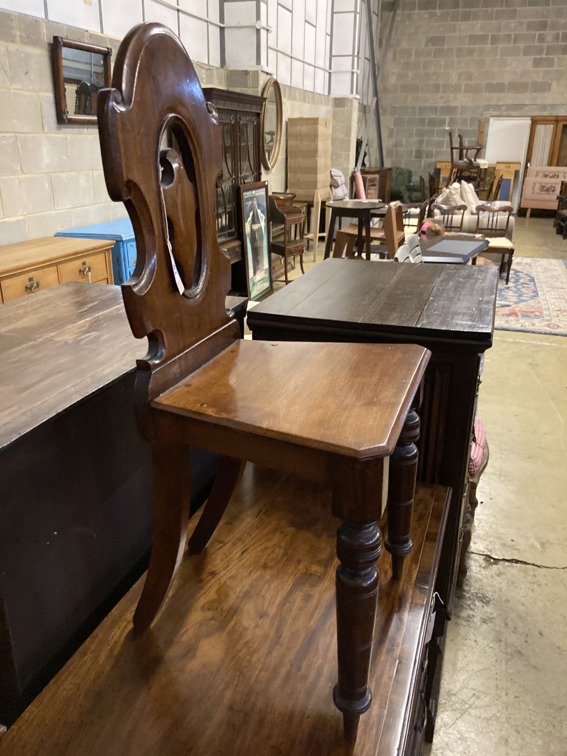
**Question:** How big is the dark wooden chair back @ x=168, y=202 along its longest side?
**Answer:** 0.471 meters

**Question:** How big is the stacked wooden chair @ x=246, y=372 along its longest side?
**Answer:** 0.937 meters

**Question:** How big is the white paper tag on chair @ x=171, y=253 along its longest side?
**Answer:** 0.148 meters

